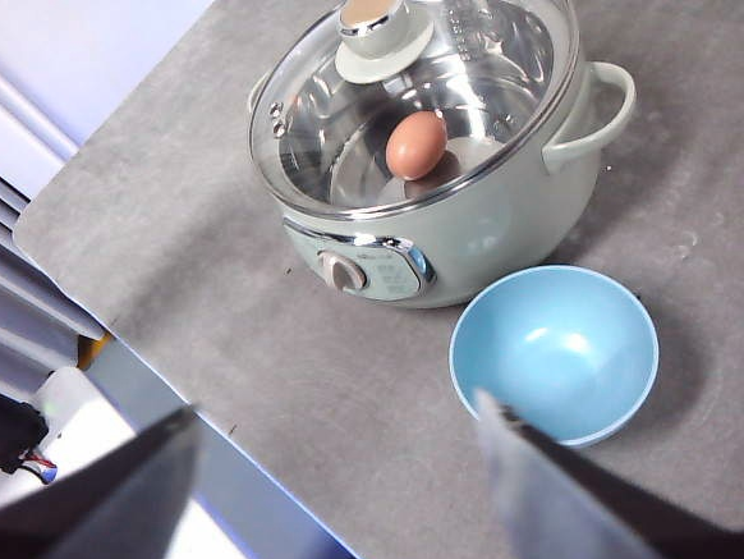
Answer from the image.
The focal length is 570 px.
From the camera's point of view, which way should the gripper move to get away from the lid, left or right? Left.
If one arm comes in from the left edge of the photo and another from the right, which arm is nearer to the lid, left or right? Right.
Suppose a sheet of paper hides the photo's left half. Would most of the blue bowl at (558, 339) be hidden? No.
